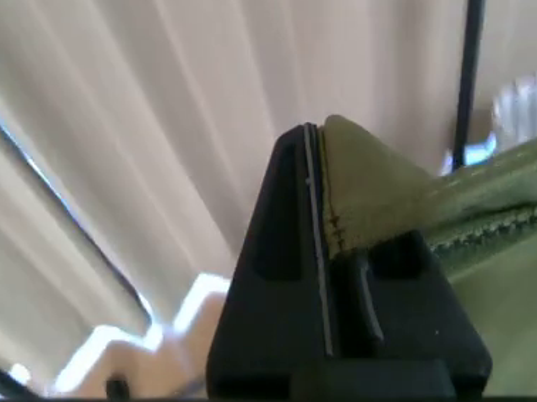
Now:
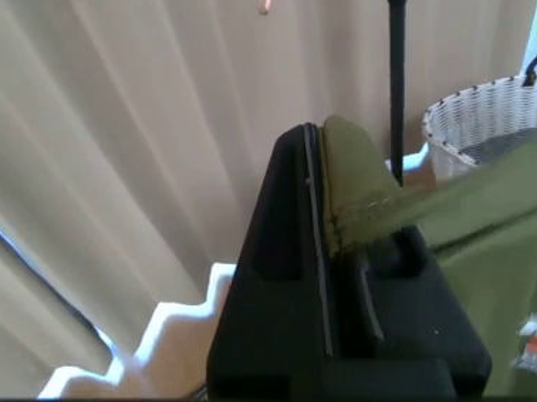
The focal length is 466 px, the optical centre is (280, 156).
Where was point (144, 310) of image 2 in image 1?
[184, 280]
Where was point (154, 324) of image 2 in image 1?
[193, 294]
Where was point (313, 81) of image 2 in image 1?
[378, 56]
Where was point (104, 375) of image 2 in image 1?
[142, 339]
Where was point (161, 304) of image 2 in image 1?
[201, 275]
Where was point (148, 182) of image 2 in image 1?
[198, 149]
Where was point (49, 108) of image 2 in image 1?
[104, 62]
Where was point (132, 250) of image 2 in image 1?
[178, 218]
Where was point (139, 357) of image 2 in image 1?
[177, 326]
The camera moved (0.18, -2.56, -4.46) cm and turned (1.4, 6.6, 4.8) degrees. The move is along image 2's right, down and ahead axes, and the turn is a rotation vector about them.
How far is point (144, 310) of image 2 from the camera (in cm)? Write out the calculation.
Same point in image 1: (184, 280)
Lens distortion: small
With the camera's turn undone = (184, 280) rotated by (-1.4, -6.6, -4.8) degrees = (137, 306)
Shift in x = 137 - 144 = -7 px, too small to triangulate
Estimated depth ~ 107.0 cm
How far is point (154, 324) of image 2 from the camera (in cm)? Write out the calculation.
Same point in image 1: (193, 294)
Lens distortion: small
With the camera's turn undone = (193, 294) rotated by (-1.4, -6.6, -4.8) degrees = (148, 320)
Shift in x = 148 - 154 = -6 px, too small to triangulate
Estimated depth ~ 110.8 cm
